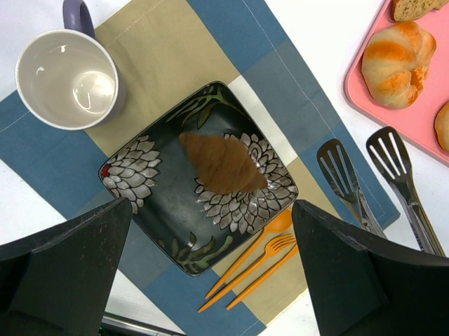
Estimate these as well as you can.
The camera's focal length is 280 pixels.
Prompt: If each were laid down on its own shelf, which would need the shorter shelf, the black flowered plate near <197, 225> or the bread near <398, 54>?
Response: the bread

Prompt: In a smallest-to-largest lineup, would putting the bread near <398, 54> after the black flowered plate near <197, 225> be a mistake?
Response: yes

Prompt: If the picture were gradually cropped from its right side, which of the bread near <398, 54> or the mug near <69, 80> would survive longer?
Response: the mug

